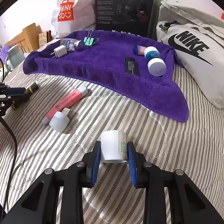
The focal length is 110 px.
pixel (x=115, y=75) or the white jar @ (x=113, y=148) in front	the white jar @ (x=113, y=148)
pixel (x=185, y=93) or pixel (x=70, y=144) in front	pixel (x=70, y=144)
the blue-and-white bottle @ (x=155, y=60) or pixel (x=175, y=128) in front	pixel (x=175, y=128)
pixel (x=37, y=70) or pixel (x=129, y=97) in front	pixel (x=129, y=97)
